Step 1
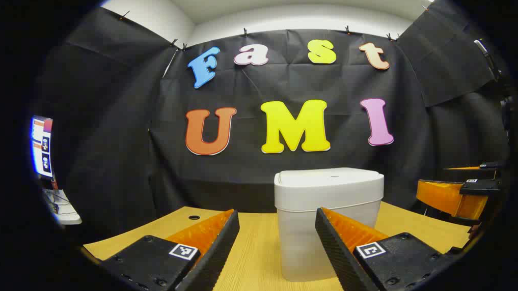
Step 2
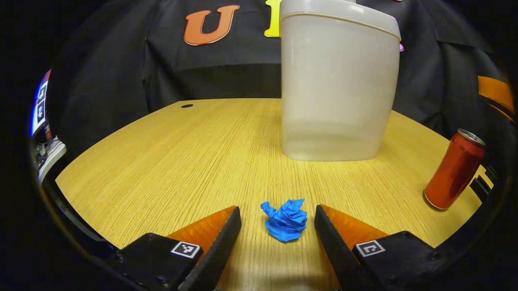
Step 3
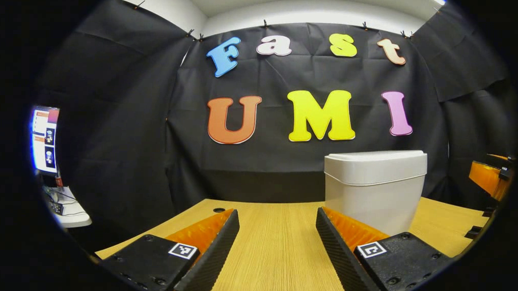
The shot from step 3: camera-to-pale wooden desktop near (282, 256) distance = 316mm
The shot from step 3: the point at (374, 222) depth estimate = 212mm
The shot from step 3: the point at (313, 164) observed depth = 735mm
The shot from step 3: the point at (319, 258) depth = 287mm
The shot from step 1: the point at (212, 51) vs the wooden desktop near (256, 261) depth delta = 564mm
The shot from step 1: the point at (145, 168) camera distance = 782mm
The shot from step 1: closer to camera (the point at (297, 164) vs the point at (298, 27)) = The point at (297, 164)
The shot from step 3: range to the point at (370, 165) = 206mm
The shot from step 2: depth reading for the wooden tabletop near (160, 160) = 258mm
